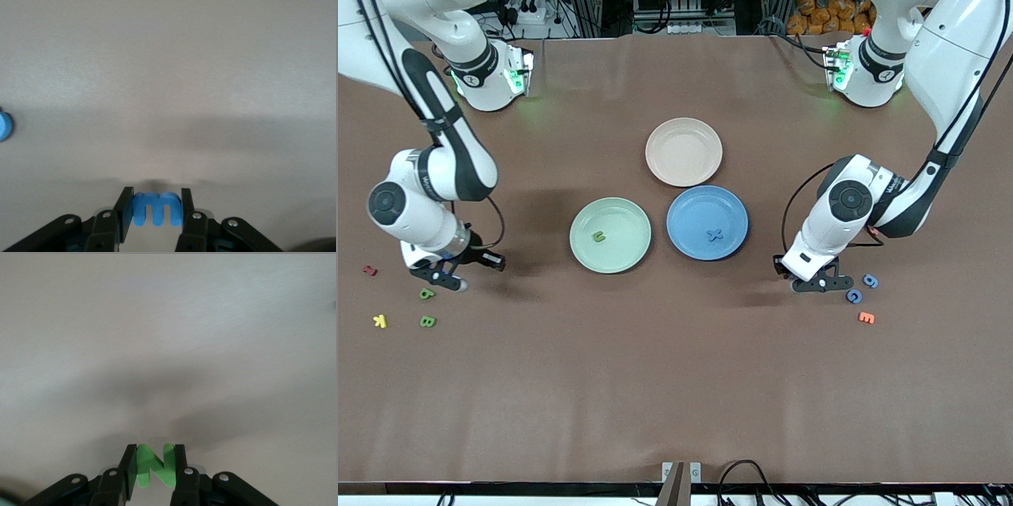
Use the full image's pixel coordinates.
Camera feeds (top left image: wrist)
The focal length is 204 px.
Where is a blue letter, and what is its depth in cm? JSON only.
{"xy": [158, 208], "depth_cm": 14.9}
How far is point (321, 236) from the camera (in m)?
0.195
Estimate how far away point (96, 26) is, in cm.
17.0
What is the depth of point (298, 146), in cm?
18.6
